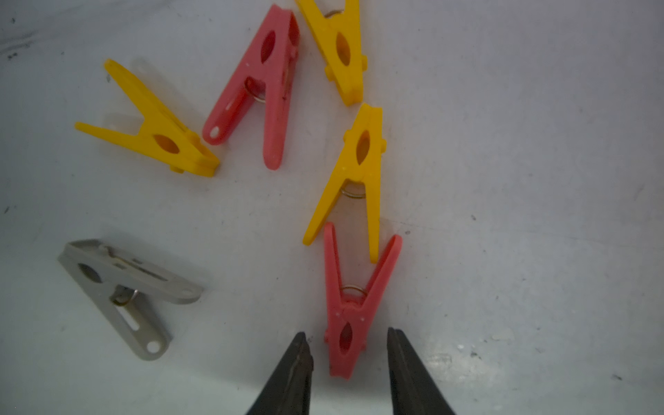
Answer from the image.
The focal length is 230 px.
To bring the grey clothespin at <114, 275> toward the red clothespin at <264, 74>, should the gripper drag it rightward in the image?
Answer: yes
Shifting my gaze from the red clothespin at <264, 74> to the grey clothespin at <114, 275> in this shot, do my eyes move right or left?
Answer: left
